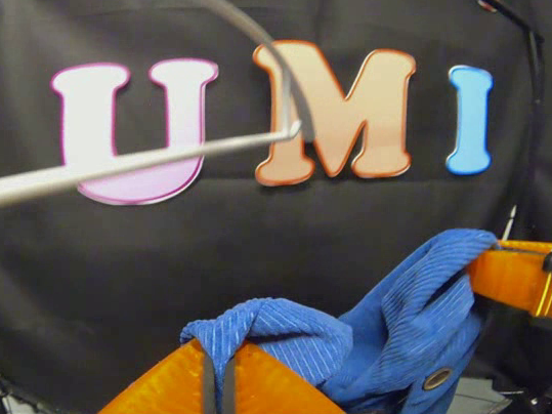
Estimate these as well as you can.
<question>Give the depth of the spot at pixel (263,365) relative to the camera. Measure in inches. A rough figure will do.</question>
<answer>4 in, roughly.</answer>
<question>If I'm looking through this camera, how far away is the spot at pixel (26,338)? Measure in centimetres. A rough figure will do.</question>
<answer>It's about 53 cm away.</answer>
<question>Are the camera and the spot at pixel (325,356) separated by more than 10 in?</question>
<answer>no</answer>
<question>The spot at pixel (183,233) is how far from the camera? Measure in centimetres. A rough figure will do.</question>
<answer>Looks like 57 cm.</answer>
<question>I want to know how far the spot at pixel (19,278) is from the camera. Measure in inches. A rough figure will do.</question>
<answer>Roughly 20 in from the viewpoint.</answer>
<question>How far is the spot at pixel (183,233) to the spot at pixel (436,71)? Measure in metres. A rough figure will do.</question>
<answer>About 0.67 m, straight-line.</answer>
